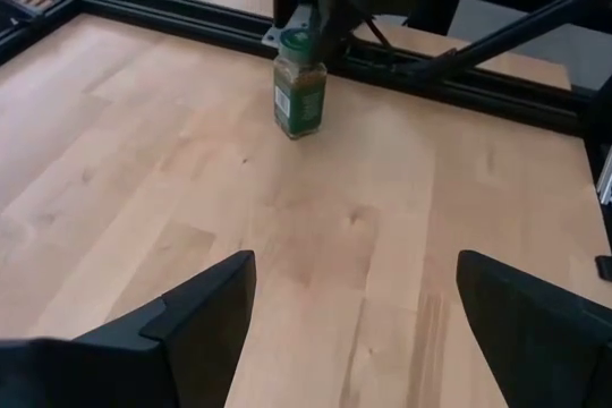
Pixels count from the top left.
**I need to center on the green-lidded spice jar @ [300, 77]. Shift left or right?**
Left.

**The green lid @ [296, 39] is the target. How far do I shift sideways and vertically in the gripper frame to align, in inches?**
1.3 in to the left and 3.4 in up.

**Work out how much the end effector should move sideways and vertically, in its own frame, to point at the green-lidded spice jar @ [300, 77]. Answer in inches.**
1.2 in to the left and 2.1 in up.

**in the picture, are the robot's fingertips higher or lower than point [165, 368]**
Higher.

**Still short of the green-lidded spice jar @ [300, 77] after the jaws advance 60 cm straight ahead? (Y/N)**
N.

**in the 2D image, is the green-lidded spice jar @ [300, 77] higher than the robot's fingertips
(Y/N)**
Y.

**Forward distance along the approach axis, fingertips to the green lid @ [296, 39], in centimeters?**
28.6 cm.

